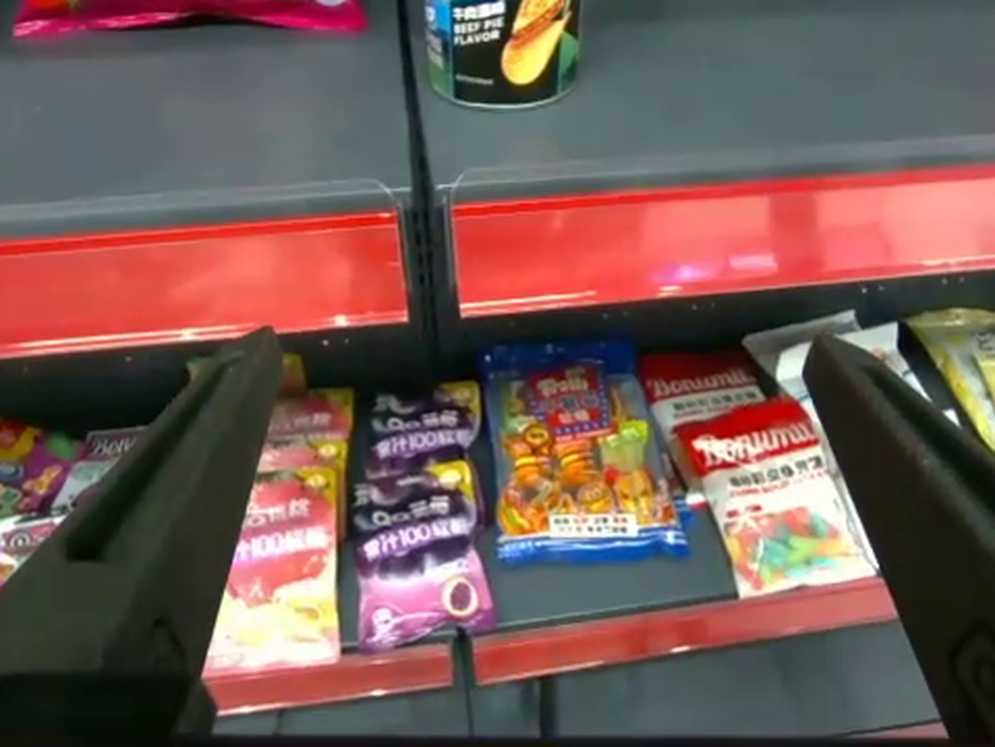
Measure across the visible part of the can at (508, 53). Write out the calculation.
Physical size: about 6.2 cm
Endpoints: (428, 53), (579, 53)
Size in pixels = 579 - 428 = 151 px
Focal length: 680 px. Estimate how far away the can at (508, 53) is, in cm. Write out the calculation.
Distance from the camera = focal length * physical size / size in pixels = 680 * 6.2 / 151 = 27.9 cm
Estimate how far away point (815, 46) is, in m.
0.31
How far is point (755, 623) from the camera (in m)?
0.58
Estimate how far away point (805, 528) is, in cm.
59.1
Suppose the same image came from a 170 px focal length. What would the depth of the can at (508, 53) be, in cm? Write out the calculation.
Distance from the camera = focal length * physical size / size in pixels = 170 * 6.2 / 151 = 7.0 cm
